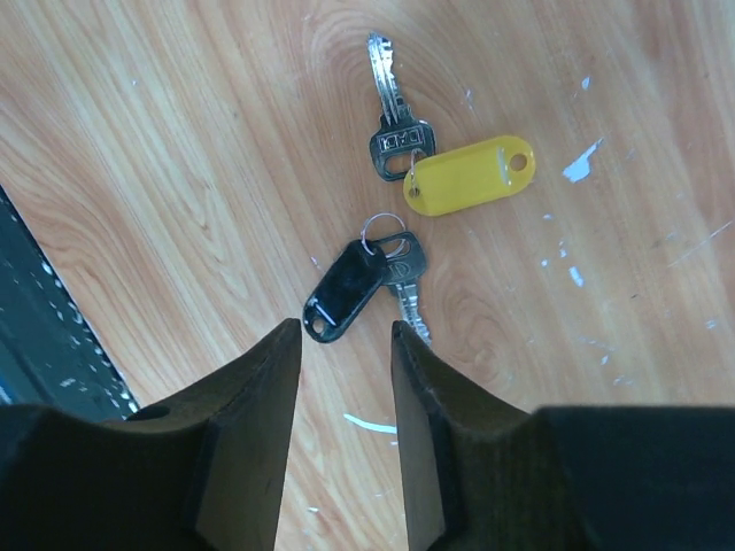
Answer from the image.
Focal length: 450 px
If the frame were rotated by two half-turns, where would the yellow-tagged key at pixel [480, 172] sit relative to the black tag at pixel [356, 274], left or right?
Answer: right
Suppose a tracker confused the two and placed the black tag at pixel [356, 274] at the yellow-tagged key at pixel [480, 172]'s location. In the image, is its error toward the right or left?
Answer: right
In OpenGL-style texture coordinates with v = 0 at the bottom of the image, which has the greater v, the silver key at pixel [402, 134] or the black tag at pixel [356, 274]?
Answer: the silver key
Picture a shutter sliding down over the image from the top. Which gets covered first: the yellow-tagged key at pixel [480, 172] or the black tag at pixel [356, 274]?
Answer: the yellow-tagged key
